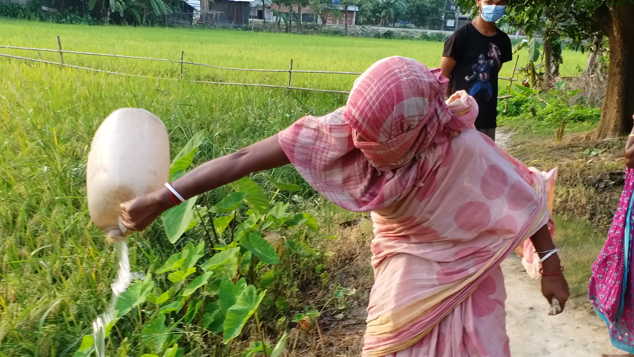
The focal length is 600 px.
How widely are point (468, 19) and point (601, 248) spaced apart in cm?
646

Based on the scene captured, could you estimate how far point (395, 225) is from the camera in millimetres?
1531

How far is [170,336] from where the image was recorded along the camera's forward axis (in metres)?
2.34

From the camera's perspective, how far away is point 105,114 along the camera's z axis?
4800 mm

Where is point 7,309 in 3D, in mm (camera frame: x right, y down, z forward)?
(-1176, 495, 2214)

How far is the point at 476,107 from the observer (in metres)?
1.45

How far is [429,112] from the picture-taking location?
1.33 m

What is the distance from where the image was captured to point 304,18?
1762 inches

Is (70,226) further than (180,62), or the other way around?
(180,62)

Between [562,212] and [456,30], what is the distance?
1533 millimetres

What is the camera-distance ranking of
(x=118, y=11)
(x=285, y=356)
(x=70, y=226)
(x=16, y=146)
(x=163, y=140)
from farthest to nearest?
(x=118, y=11)
(x=16, y=146)
(x=70, y=226)
(x=285, y=356)
(x=163, y=140)

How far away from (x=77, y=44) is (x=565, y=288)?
13.7 metres

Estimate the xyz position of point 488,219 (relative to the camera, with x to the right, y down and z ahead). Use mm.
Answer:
(414, 99, 1478)

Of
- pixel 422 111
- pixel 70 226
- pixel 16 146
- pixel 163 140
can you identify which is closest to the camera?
pixel 422 111

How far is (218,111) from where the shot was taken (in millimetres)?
5186

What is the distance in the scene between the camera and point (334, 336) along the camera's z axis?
8.66ft

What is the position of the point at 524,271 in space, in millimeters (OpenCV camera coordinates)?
(1148, 519, 3382)

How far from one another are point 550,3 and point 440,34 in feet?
113

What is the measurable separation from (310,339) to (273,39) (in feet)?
74.2

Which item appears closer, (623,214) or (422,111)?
(422,111)

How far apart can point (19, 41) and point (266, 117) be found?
949 centimetres

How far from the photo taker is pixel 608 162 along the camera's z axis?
503cm

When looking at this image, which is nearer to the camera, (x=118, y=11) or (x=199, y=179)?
(x=199, y=179)
